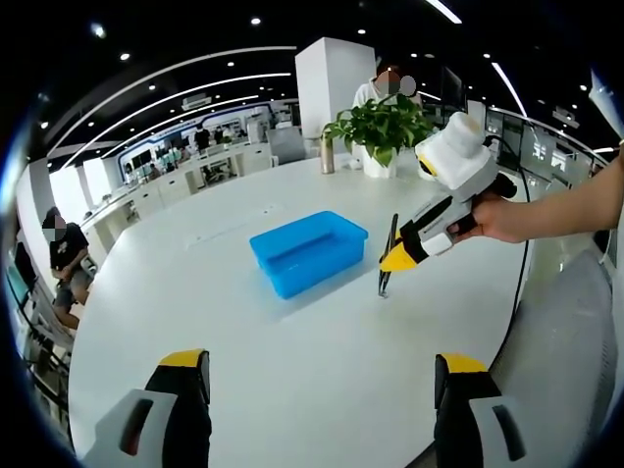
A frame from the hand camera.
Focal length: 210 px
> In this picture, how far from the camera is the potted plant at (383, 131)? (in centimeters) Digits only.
54.3
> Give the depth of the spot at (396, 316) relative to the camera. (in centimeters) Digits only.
24.3
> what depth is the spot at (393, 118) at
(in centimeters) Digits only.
56.6
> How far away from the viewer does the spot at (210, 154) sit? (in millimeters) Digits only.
3369
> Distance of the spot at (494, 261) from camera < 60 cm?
Yes.
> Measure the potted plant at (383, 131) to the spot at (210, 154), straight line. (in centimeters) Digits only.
373.0
